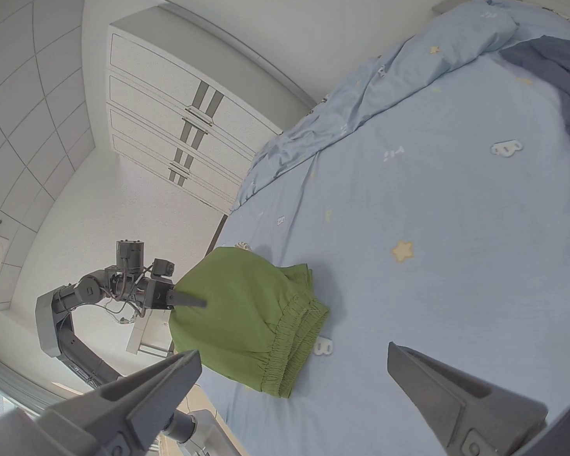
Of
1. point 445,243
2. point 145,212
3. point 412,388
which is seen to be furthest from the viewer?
point 145,212

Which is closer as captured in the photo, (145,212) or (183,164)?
(183,164)

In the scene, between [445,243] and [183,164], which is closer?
[445,243]

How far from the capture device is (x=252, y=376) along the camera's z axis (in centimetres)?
27.3

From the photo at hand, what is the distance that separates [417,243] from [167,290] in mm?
425

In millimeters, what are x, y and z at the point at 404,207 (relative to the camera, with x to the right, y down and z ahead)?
(201, -38, 312)

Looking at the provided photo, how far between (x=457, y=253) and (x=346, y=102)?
0.634 meters

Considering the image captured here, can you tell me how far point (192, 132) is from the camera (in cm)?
154.5

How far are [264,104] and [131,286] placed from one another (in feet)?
4.599

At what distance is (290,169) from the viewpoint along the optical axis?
2.873ft

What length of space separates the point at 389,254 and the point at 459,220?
4.53 inches

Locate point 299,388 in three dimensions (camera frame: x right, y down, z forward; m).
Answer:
(0.024, 0.266, 0.273)

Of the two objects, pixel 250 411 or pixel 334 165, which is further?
pixel 334 165

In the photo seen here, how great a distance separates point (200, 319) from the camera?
0.321 m

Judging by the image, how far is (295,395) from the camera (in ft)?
0.884

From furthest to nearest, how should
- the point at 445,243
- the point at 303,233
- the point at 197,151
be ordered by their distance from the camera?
1. the point at 197,151
2. the point at 303,233
3. the point at 445,243

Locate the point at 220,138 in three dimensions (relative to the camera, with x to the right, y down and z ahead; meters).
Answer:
(-0.518, -0.728, 1.547)

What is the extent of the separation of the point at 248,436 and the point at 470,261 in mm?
500

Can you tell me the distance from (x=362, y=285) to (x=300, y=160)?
2.088ft

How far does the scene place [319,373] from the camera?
0.870ft

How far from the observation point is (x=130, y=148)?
1891 millimetres

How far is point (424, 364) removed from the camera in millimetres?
56

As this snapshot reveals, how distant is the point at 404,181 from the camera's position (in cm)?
33.8
